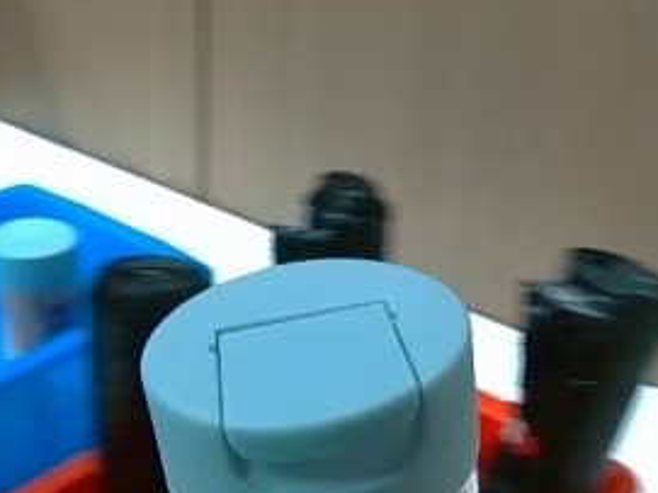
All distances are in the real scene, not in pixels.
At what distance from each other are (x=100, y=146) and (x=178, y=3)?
6.62 inches

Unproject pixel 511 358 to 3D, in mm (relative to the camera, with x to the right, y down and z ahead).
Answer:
(114, 71, 601)

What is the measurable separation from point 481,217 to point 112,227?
232mm

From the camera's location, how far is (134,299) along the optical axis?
1.034 feet

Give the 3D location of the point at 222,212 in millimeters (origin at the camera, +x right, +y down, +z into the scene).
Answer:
(-84, -27, 758)

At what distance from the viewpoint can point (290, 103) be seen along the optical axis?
26.86 inches

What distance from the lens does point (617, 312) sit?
0.339 m

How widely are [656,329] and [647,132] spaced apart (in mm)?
224

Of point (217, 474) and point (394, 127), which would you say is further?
point (394, 127)

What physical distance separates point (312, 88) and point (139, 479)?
0.384 meters

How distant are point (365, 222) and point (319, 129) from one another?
11.10 inches

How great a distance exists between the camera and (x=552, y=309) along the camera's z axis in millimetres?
349

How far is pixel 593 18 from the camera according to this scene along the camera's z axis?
53.2 cm

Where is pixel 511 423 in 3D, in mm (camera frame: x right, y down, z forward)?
(73, 71, 381)

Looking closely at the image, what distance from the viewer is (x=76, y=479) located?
1.214ft

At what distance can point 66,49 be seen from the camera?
0.808m

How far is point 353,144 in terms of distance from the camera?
66.1cm

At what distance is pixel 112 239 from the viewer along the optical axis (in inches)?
22.07

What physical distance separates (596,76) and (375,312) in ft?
1.463
